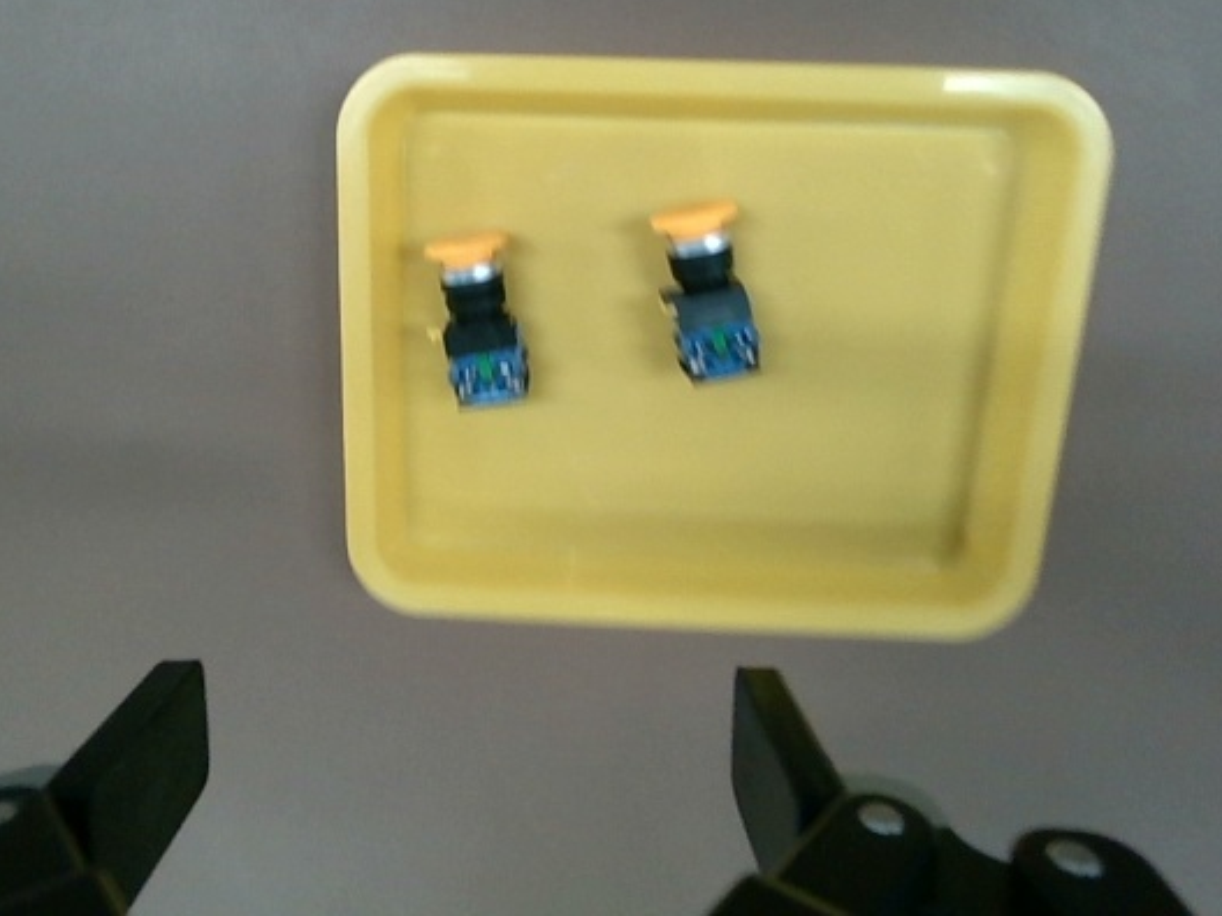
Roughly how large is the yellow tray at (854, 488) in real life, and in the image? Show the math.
True span ≈ 33.9 cm
Opposite edges: (342, 335), (1075, 356)
Span in the image = √((1075 - 342)² + (356 - 335)²) = 733 px
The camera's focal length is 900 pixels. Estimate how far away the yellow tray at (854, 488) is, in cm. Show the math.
Distance from the camera = focal length × true span / span in the image = 900 × 33.9 / 733 = 41.6 cm
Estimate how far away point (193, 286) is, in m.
0.442
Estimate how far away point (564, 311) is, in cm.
43.8
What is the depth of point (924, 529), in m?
0.459
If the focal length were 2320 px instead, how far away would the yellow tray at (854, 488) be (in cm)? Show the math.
Distance from the camera = focal length × true span / span in the image = 2320 × 33.9 / 733 = 107.3 cm
